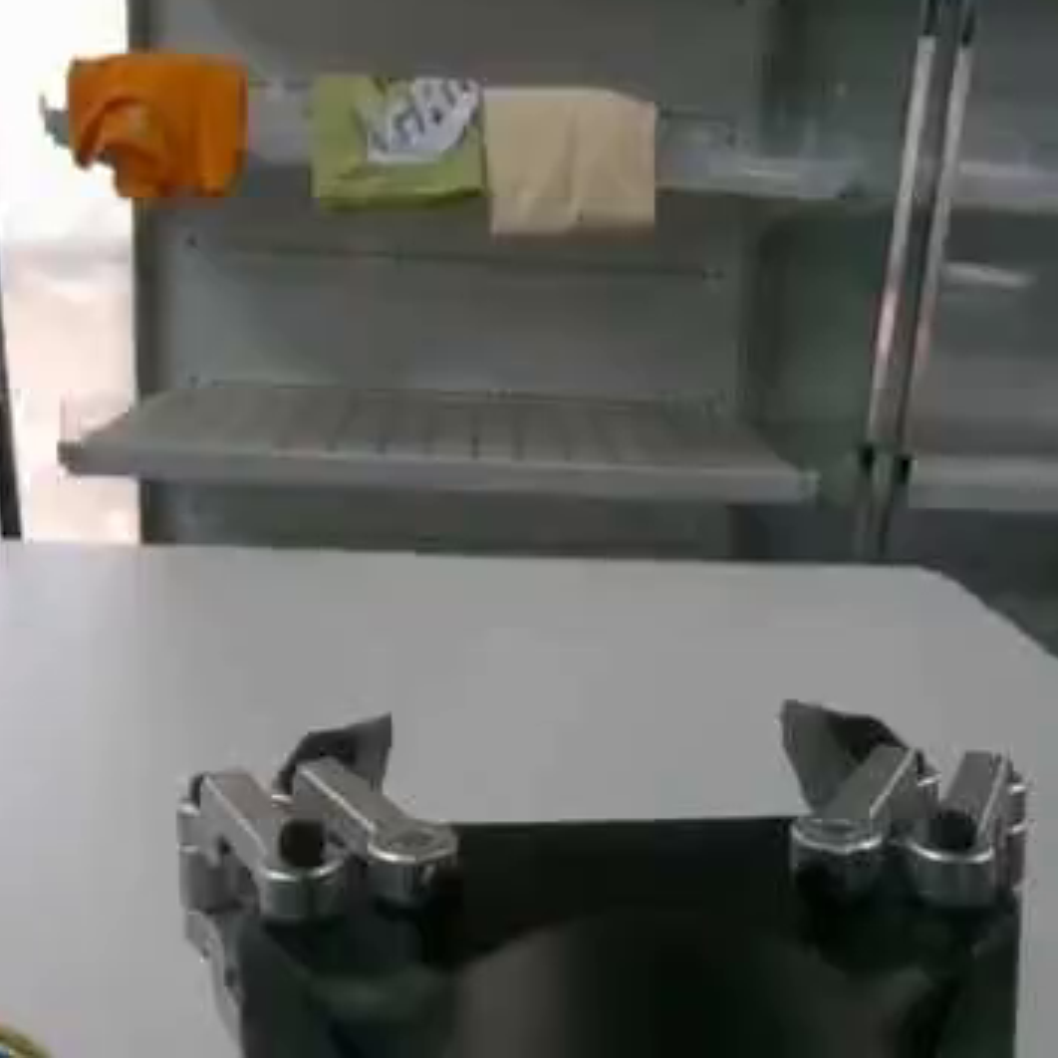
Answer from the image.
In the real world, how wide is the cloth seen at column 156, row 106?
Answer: 7.3 in
